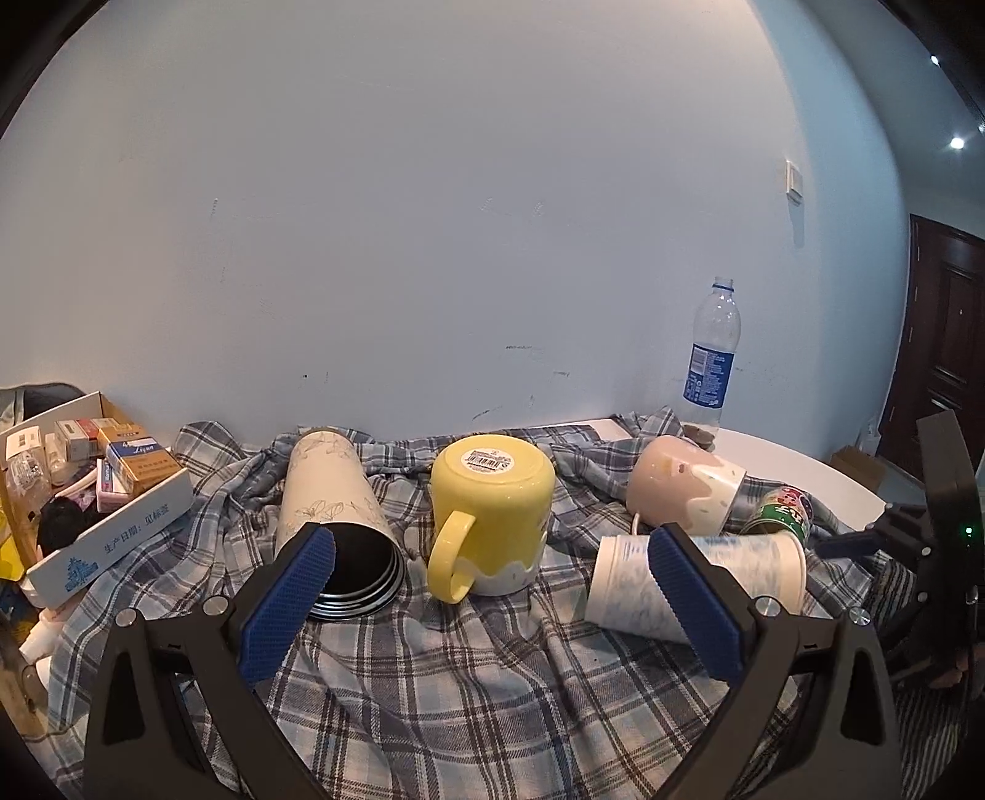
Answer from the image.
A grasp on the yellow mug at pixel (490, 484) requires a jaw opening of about 7.2 centimeters.
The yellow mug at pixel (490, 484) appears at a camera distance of 22.2 centimeters.
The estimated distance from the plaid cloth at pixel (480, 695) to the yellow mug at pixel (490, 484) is 12.7 centimeters.
